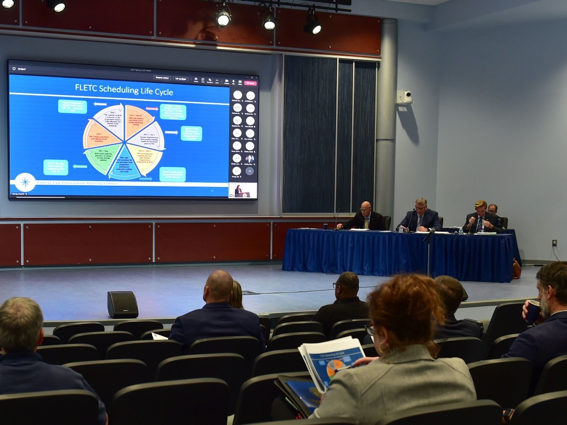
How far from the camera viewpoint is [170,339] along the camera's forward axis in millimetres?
2900

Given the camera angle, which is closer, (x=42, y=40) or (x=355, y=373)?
(x=355, y=373)

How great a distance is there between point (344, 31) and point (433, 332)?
30.8 ft

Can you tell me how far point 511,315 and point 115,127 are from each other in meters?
6.95

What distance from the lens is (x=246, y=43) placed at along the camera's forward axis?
32.0 feet

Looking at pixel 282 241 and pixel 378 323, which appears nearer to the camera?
pixel 378 323

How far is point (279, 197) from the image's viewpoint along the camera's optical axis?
10127 millimetres

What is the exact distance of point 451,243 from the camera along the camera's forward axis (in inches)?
316

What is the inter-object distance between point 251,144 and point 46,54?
10.8 ft

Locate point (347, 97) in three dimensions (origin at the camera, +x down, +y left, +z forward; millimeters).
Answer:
(-1948, -1078, 10354)

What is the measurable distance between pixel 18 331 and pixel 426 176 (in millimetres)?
9914

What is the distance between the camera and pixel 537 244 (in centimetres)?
1042

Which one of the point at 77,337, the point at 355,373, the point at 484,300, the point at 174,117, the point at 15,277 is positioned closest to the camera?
the point at 355,373

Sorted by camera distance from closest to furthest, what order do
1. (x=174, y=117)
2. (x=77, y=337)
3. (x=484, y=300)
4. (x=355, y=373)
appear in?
(x=355, y=373)
(x=77, y=337)
(x=484, y=300)
(x=174, y=117)

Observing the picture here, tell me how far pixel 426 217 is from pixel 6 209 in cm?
598

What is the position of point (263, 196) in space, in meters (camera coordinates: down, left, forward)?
(-0.26, 0.33, 10.20)

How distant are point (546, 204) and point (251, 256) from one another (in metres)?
5.05

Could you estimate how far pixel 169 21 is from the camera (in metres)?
9.27

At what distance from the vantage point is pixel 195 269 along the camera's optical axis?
30.4 feet

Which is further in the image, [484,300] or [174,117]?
[174,117]

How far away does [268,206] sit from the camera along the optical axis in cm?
1022

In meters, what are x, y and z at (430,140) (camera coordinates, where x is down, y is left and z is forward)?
(-1.32, -2.69, 11.20)

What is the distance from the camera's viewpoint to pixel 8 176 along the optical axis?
8.70m
